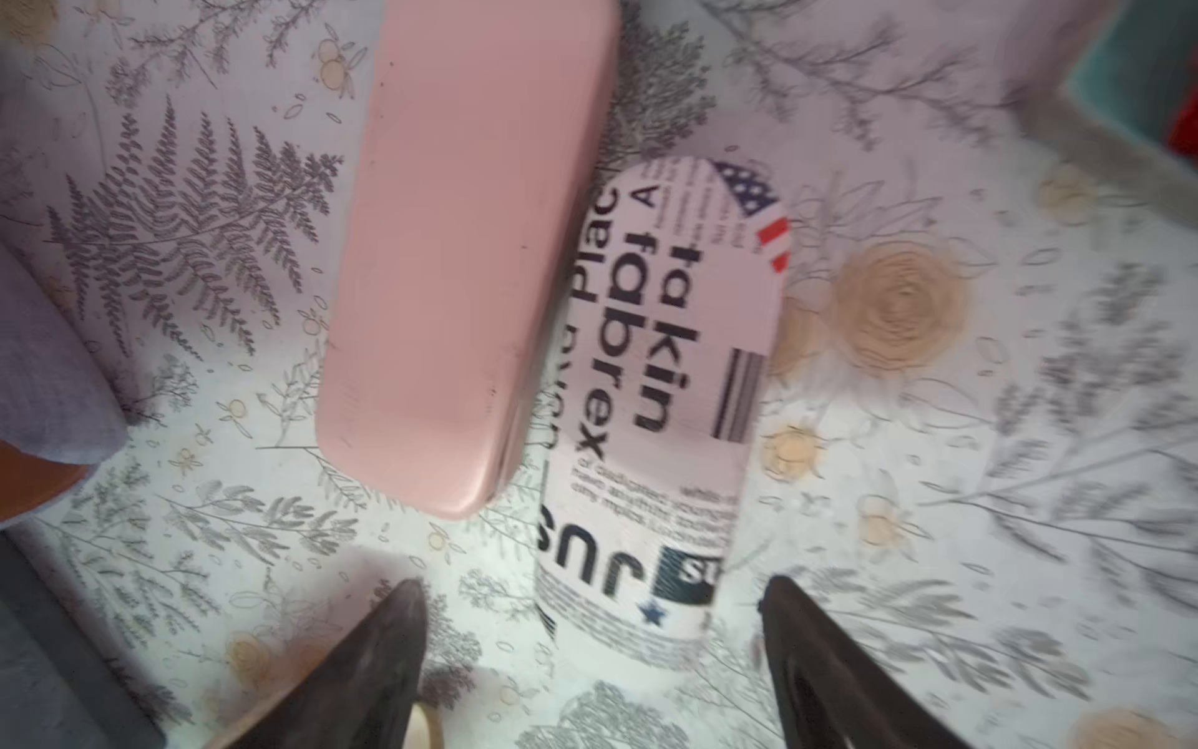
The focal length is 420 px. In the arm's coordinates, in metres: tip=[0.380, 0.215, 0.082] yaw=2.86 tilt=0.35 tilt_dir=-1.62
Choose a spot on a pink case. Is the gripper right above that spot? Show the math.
Pink case: at (493, 76)
Going straight down, the gripper lands at: (599, 567)
Offset right in the image: about -0.033 m
Offset up in the image: about 0.124 m
Image right, in the arm's axes = (cos(yaw), sin(yaw)) = (cos(2.86), sin(2.86)) = (-0.961, 0.278)
Image up, in the arm's axes = (-sin(yaw), cos(yaw)) = (-0.278, -0.961)
Move = offset right * image right + offset up * image up = -0.033 * (-0.961, 0.278) + 0.124 * (-0.278, -0.961) = (-0.003, -0.128) m
Target = tip + move = (0.380, 0.215) + (-0.003, -0.128) = (0.377, 0.087) m
Length of the move = sqrt((-0.003)^2 + (-0.128)^2) = 0.128 m
Lined up (within 0.02 m)? 0.128 >= 0.02, so no
